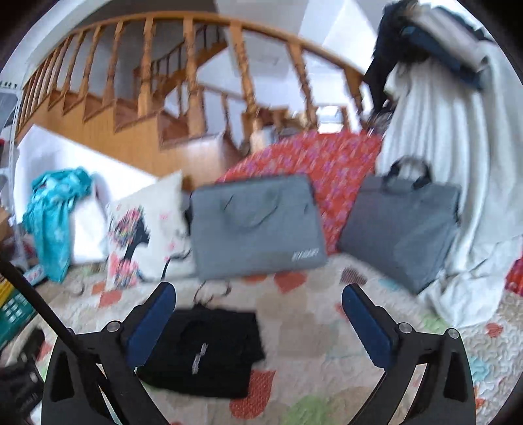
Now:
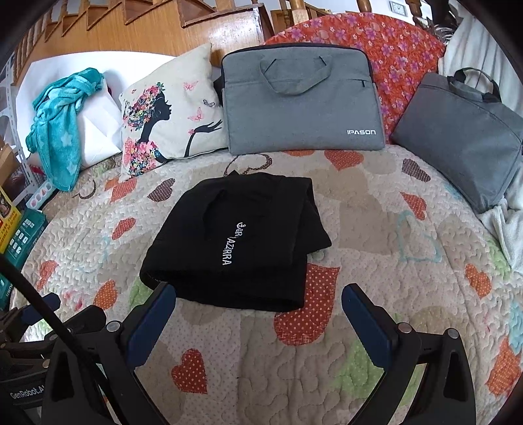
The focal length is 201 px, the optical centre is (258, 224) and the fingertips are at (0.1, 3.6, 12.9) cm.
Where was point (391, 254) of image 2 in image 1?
[319, 356]
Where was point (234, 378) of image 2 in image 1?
out of view
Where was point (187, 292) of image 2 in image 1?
[171, 386]
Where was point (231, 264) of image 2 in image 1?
[199, 370]
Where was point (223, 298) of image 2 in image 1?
[196, 389]
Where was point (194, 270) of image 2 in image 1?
[175, 372]
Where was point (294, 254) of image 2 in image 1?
[241, 358]
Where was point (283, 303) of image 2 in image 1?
[235, 393]
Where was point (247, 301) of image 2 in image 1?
[212, 392]
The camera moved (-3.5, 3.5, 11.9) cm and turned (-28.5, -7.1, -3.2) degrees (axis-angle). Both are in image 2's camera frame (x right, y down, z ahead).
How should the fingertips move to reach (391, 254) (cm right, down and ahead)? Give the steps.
Same point in image 1: (319, 356)
Lens distortion: too large to triangulate
Depth by eye ≈ 20.8 cm
Right of the camera ≈ 16.5 cm
Down from the camera ≈ 3.6 cm
Offset = (right, down, depth) - fingertips = (16.5, 3.6, 20.8) - (0.1, 3.6, 12.9) = (16.4, 0.0, 7.9) cm
If I closed now, would that point be between the fingertips? no
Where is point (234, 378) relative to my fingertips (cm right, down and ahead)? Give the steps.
Same point in image 1: out of view, so can't triangulate
Depth by eye ≈ 13.7 cm
Right of the camera ≈ -2.1 cm
Down from the camera ≈ 13.4 cm
Offset = (right, down, depth) - fingertips = (-2.1, 13.4, 13.7) - (0.1, 3.6, 12.9) = (-2.2, 9.8, 0.8) cm
If I closed now, would that point be between the fingertips? no
